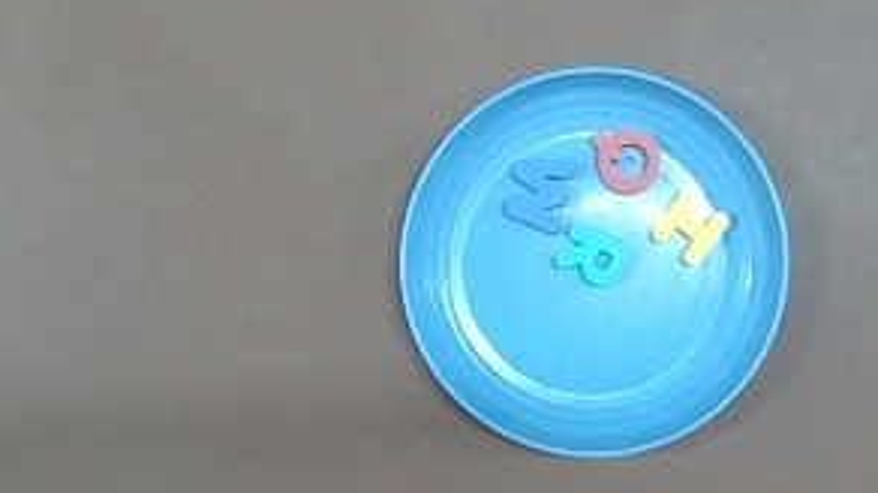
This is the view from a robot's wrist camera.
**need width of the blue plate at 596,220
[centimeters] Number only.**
19.8

